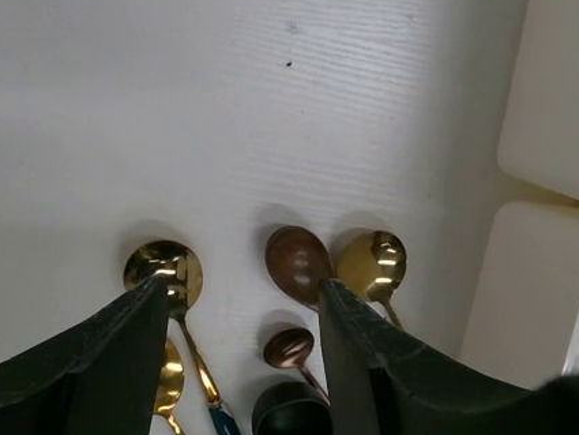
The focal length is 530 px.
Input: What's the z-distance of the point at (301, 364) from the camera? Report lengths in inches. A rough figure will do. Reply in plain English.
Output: Somewhere near 12 inches.
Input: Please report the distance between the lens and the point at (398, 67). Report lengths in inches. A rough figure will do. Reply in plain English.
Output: It's about 11 inches away.
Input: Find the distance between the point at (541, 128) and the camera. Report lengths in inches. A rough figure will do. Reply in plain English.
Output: Approximately 10 inches.
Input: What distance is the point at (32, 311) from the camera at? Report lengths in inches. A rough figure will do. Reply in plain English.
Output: About 11 inches from the camera.
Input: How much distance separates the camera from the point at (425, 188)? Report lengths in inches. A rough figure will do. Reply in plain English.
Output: Estimated at 12 inches.
